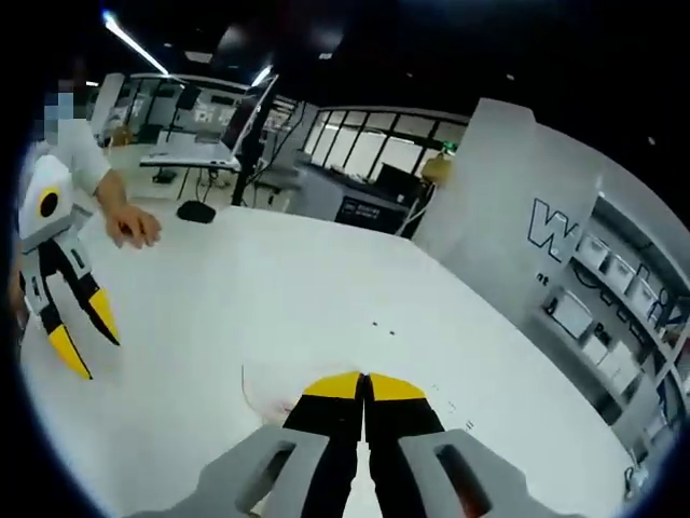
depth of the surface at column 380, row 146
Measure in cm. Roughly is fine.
About 395 centimeters
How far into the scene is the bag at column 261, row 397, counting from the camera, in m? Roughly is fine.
About 0.19 meters
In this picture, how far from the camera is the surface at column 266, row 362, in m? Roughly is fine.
About 0.23 meters
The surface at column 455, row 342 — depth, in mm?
About 429 millimeters
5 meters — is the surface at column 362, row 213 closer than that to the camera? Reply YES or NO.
YES
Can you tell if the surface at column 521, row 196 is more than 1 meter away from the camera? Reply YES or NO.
YES
